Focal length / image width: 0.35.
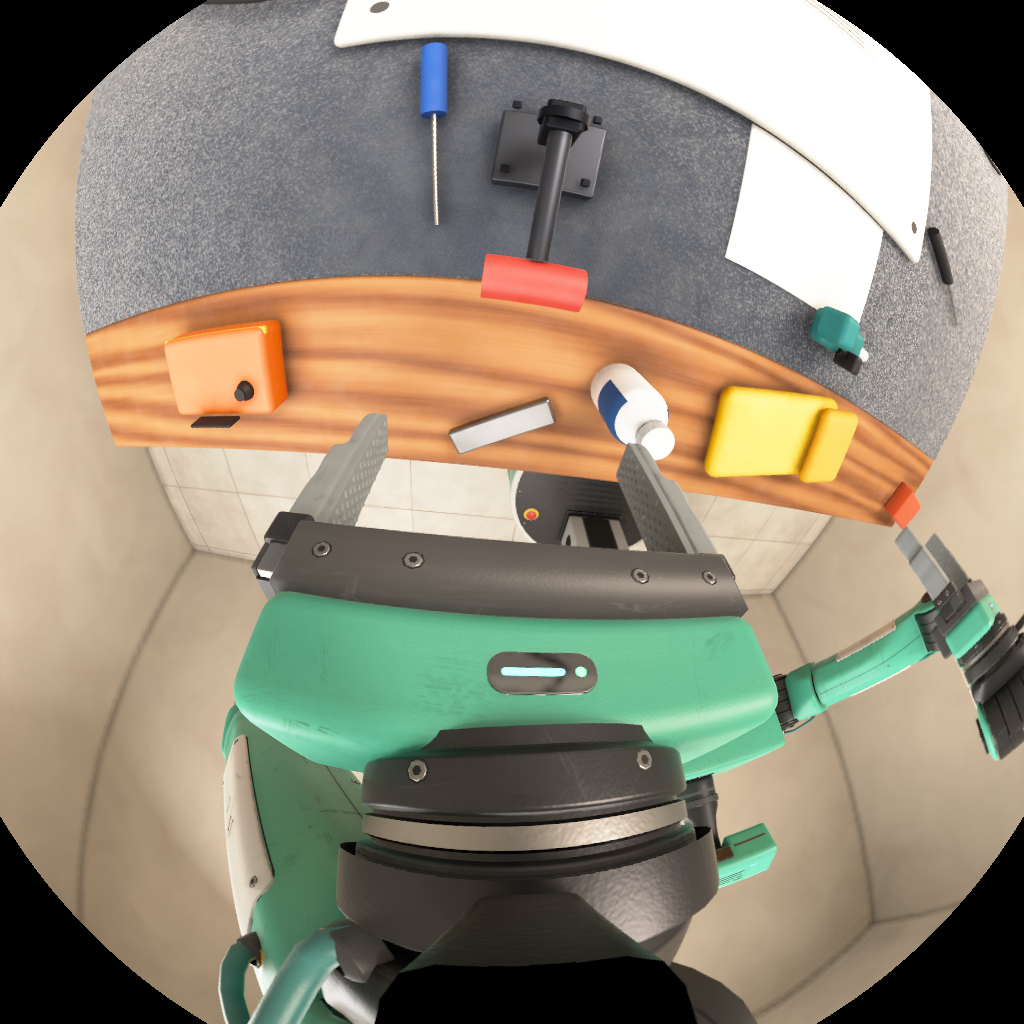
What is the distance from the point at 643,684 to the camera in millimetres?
56

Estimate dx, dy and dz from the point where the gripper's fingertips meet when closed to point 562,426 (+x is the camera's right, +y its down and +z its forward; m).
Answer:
(0.065, -0.076, 0.278)

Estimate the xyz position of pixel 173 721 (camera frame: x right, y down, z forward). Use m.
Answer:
(-1.512, 0.936, 0.886)

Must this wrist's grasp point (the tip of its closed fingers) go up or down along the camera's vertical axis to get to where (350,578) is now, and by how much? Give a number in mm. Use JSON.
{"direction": "down", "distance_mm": 44}

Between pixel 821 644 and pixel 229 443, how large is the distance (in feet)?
9.06

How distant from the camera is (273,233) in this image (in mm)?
252

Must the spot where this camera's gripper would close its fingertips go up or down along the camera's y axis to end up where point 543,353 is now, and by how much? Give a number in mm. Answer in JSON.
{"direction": "up", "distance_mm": 148}

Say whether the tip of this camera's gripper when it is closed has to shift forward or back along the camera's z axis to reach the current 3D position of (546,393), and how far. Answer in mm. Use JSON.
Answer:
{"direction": "forward", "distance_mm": 248}

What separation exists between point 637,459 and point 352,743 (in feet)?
0.48

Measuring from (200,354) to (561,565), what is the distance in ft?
1.58

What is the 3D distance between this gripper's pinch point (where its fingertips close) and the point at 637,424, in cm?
19.9

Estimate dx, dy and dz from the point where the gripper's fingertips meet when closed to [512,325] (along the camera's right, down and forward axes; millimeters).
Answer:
(2, -172, 194)

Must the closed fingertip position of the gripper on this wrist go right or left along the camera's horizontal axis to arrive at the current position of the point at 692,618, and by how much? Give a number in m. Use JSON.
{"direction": "right", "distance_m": 0.043}

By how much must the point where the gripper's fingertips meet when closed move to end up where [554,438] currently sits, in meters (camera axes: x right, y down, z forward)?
(0.056, -0.063, 0.289)

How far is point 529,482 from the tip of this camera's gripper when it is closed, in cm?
91.5

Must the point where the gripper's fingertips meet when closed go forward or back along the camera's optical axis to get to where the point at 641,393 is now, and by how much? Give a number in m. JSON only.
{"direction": "forward", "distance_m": 0.154}

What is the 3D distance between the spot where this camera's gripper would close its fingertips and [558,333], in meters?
0.27

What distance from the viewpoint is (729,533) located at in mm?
1646

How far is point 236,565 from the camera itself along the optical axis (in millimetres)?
1618

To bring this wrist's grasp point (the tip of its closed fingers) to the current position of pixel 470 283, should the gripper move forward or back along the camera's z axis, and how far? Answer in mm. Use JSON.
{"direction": "forward", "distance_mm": 161}
